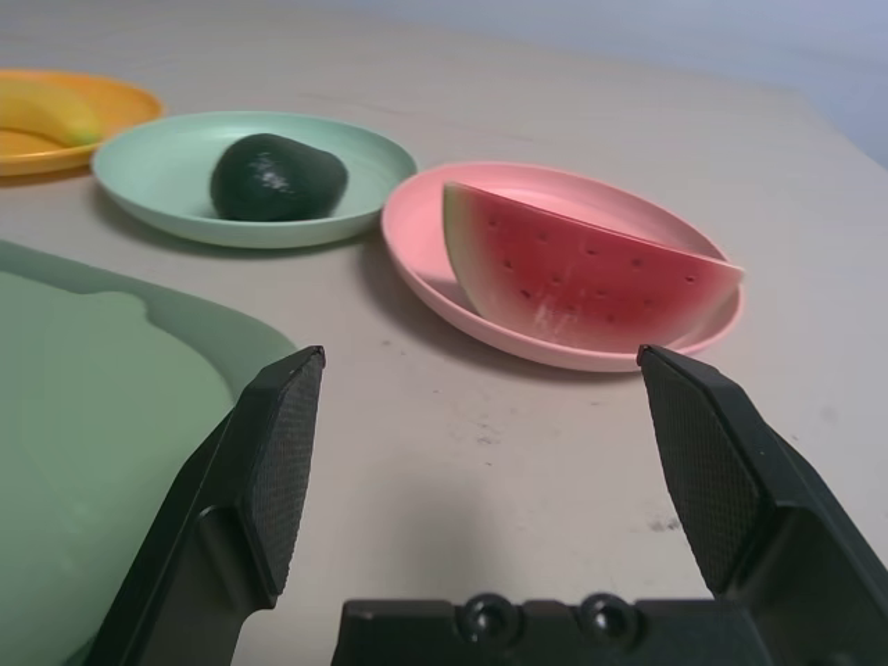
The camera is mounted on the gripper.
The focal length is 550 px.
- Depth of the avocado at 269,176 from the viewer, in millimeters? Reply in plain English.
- From where the picture was taken, the avocado at 269,176 is about 279 mm away.
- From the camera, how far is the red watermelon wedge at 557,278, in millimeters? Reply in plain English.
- The red watermelon wedge at 557,278 sits 235 mm from the camera.
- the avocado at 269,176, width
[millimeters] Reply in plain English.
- The true width of the avocado at 269,176 is 46 mm.
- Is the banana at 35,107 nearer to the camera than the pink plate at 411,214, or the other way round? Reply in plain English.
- Of the banana at 35,107 and the pink plate at 411,214, the one nearer the lens is the pink plate.
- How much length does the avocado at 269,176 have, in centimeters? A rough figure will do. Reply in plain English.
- The overall length of the avocado at 269,176 works out to 7 cm.
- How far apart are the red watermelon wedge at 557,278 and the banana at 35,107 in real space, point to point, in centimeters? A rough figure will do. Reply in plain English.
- distance from the red watermelon wedge at 557,278 to the banana at 35,107 is roughly 38 cm
